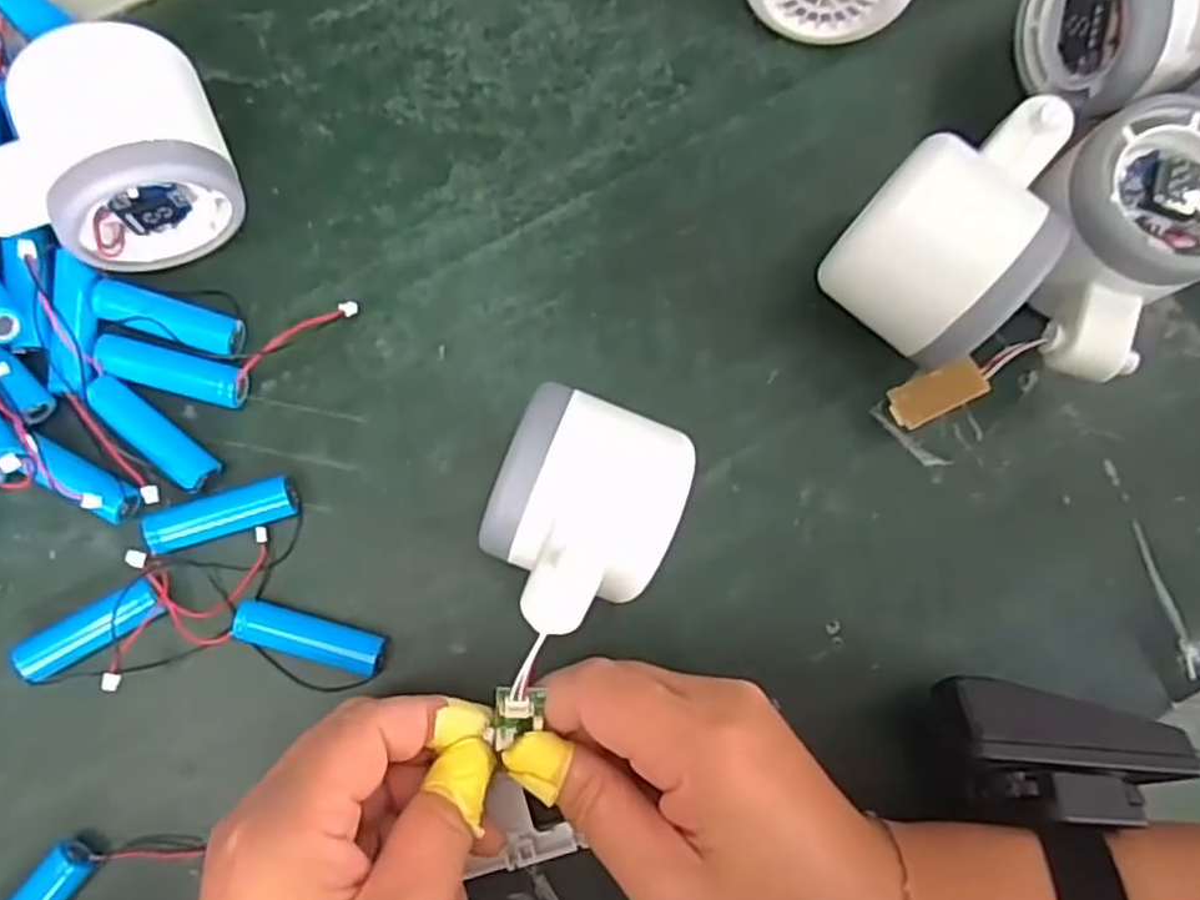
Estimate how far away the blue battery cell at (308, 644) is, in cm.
28.3
